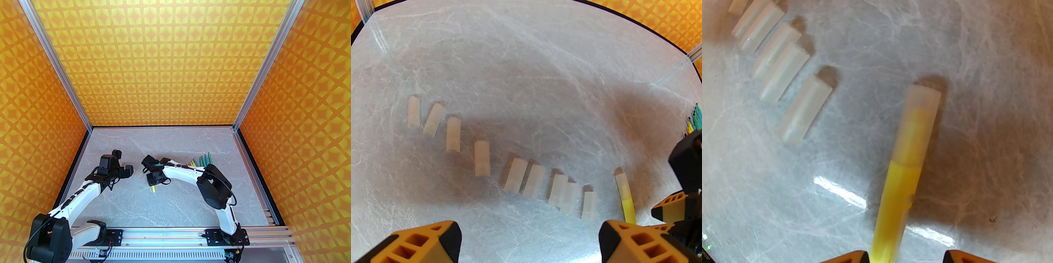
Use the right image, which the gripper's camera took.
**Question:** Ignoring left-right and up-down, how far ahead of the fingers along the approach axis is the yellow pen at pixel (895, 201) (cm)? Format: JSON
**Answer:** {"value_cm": 1.8}

